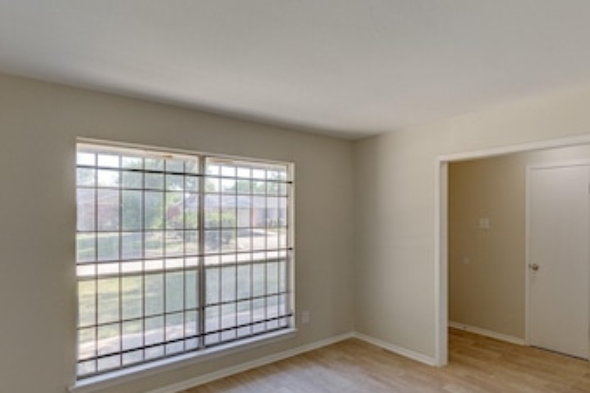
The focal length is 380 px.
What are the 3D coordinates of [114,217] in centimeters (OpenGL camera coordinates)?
(-133, -19, -354)

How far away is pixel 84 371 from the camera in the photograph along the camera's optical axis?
11.2 ft

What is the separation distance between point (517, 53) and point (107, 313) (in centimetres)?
356

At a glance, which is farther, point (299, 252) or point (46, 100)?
point (299, 252)

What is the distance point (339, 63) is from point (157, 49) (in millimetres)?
1019

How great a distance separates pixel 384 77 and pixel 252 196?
6.65 feet

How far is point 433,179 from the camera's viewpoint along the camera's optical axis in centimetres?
365

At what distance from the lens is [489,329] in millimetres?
4261

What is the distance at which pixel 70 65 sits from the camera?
9.56 feet

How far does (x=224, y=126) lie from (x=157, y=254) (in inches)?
50.6

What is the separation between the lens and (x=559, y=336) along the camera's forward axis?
347 centimetres

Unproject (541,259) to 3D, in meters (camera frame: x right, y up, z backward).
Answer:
(2.84, -0.72, -3.72)

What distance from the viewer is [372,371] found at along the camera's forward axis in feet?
11.5

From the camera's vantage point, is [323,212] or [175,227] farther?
[323,212]

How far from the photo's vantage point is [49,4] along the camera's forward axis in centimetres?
211

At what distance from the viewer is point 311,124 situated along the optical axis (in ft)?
13.4

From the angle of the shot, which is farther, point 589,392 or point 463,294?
point 463,294

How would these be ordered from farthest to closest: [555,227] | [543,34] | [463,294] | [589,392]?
[463,294] → [555,227] → [589,392] → [543,34]

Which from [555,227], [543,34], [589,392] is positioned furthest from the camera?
[555,227]

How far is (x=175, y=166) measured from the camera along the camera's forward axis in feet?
12.5

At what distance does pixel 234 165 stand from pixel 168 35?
1.85m

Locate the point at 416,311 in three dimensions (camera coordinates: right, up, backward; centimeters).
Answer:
(132, -123, -377)

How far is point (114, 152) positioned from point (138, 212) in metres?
0.50
